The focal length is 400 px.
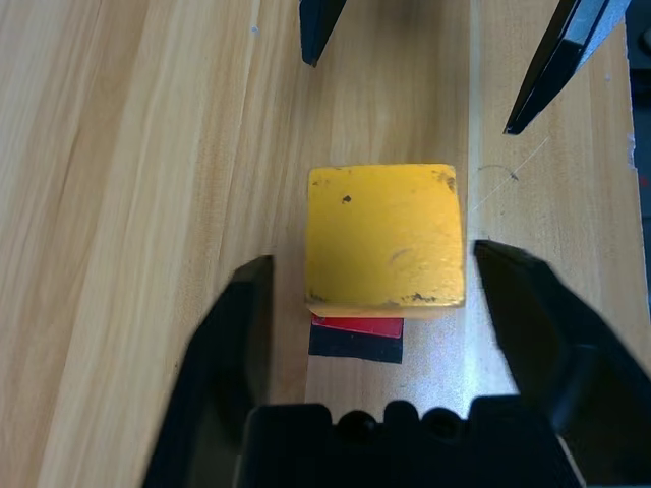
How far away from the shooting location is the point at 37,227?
0.246m

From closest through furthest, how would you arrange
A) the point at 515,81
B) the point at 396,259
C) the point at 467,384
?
the point at 396,259
the point at 467,384
the point at 515,81

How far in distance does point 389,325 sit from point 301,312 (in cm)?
4.8

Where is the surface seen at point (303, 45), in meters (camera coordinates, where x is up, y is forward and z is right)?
(0.071, 0.141, -0.008)

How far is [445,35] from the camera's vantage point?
0.811 feet

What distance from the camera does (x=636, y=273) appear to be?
0.207m

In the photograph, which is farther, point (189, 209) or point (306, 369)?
point (189, 209)

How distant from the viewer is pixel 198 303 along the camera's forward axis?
226 millimetres

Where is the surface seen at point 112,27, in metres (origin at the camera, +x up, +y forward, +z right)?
(0.150, 0.273, -0.147)

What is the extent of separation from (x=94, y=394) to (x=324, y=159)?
0.186 metres

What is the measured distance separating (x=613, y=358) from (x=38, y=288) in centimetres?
27.8

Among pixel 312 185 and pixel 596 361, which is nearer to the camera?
pixel 596 361

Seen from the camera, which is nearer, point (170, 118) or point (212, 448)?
point (212, 448)

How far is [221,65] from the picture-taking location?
0.258 metres

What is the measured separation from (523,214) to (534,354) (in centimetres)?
15.2

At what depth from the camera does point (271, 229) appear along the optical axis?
0.759 ft

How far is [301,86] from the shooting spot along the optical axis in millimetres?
249

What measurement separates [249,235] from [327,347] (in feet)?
0.253

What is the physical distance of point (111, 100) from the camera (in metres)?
0.261

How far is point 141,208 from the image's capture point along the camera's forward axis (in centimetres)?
24.2

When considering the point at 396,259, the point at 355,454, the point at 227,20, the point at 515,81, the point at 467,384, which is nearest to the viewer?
the point at 355,454

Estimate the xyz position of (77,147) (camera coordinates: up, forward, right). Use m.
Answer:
(0.063, 0.255, -0.160)

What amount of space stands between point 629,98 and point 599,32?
14.8 centimetres
